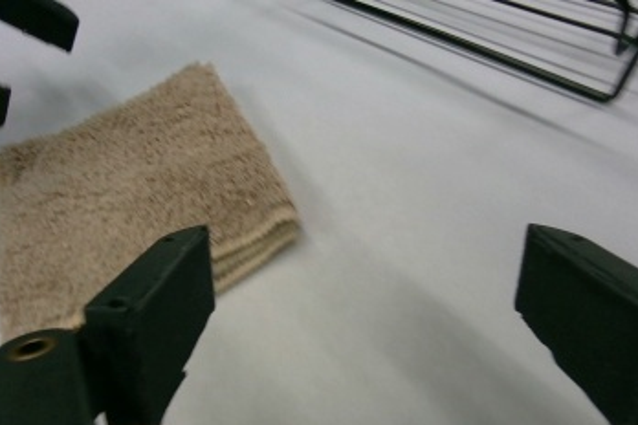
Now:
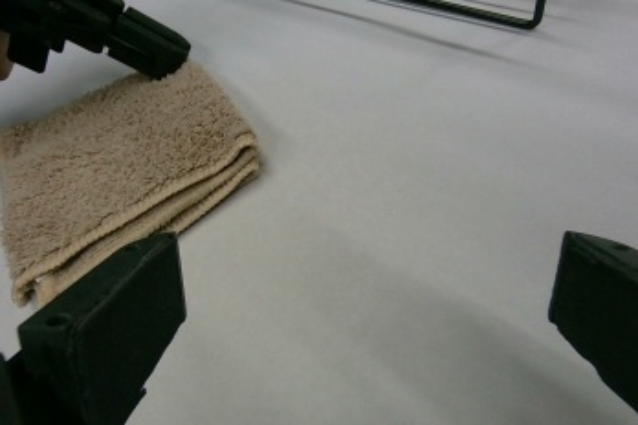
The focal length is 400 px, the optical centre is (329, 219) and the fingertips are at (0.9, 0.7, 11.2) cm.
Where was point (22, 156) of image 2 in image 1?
[22, 187]
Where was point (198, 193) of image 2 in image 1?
[228, 264]
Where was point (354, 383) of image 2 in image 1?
out of view
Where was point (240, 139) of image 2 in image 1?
[277, 211]
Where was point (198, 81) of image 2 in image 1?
[230, 123]
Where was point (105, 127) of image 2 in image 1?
[118, 164]
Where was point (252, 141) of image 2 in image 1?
[291, 215]
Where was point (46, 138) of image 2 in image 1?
[51, 168]
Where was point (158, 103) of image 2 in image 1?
[181, 143]
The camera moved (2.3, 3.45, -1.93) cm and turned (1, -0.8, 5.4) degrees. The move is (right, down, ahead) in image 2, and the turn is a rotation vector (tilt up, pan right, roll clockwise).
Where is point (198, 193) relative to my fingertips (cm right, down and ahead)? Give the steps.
Same point in image 1: (228, 264)
Lens distortion: small
Corrected for the turn = (228, 264) rotated by (-1, 0.8, -5.4) degrees = (239, 280)
Shift in y = 280 - 193 = 87 px
Pixels from centre = 280 - 219 = 61 px
Depth = (focal length · move down - pixels from centre · move ahead) / shift = (400 · 3.45 - 61 · (-1.93)) / 87 = (1380 - (-117.73)) / 87 = 1497.73 / 87 = 17.2 cm
Right of the camera = (x - centre x) · depth / focal length = (198 - 329) · 17.2 / 400 = -5.6 cm
Down from the camera = (y - centre y) · depth / focal length = (193 - 219) · 17.2 / 400 = -1.1 cm
Offset = (right, down, depth) - fingertips = (-5.6, -1.1, 17.2) - (0.9, 0.7, 11.2) = (-6.5, -1.8, 6.0) cm
Between the fingers? no
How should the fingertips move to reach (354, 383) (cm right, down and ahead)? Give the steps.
Same point in image 1: out of view, so can't triangulate
Estimated depth ≈ 12.8 cm
Right of the camera = (x - centre x) · depth / focal length = (354 - 329) · 12.8 / 400 = 0.8 cm
Down from the camera = (y - centre y) · depth / focal length = (383 - 219) · 12.8 / 400 = 5.2 cm
Offset = (right, down, depth) - fingertips = (0.8, 5.2, 12.8) - (0.9, 0.7, 11.2) = (-0.1, 4.5, 1.6) cm
Between the fingers? no
